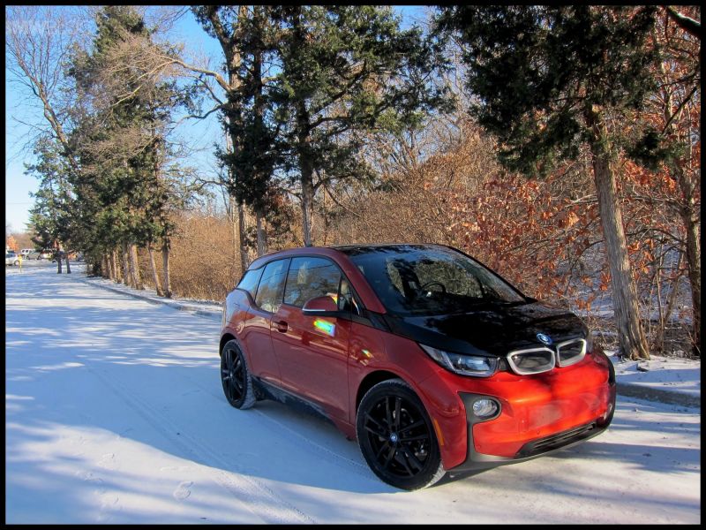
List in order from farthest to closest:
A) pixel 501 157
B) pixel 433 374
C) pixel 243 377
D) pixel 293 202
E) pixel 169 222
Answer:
pixel 169 222, pixel 293 202, pixel 501 157, pixel 243 377, pixel 433 374

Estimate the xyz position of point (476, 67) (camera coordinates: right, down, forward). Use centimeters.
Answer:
(156, -249, 634)

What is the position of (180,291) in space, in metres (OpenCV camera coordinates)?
(-9.92, 1.55, 28.88)

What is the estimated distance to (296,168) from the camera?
14.3 meters

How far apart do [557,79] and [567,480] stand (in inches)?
172

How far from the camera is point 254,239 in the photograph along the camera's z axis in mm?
19141

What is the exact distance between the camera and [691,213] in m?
7.96

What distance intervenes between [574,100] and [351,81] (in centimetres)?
780

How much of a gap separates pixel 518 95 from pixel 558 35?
2.47 feet

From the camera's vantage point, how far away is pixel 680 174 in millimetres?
7664

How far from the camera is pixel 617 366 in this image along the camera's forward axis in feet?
19.7

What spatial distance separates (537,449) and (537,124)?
15.1ft

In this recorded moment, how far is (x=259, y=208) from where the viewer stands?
50.4 ft

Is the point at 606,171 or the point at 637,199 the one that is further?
the point at 637,199

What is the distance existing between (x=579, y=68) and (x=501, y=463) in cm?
467

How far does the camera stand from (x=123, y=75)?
17547 millimetres

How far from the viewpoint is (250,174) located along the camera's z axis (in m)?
14.3

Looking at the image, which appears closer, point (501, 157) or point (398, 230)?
point (501, 157)

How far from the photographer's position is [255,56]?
563 inches

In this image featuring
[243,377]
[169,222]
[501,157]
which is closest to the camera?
[243,377]

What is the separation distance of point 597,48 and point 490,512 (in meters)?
4.96

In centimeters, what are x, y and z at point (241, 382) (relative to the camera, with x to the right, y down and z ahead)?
(-121, 126, 542)

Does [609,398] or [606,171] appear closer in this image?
[609,398]
